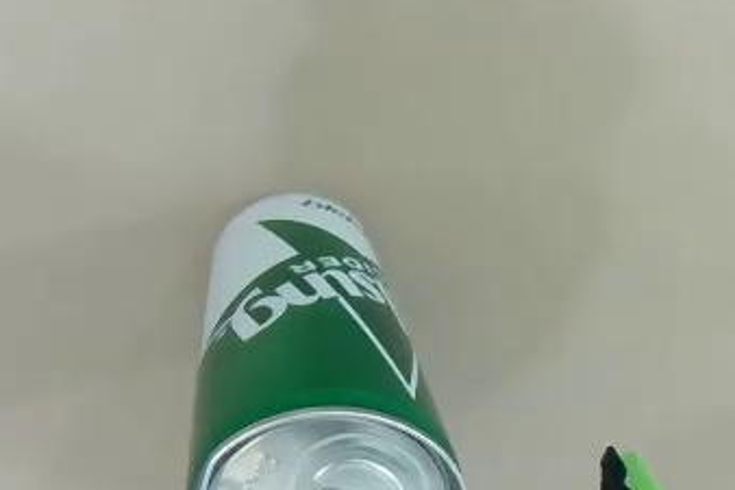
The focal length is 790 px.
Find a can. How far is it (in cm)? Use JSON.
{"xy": [325, 482], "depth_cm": 12.8}
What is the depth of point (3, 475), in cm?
27.5
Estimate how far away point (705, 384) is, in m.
0.29
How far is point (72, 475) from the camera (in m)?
0.28
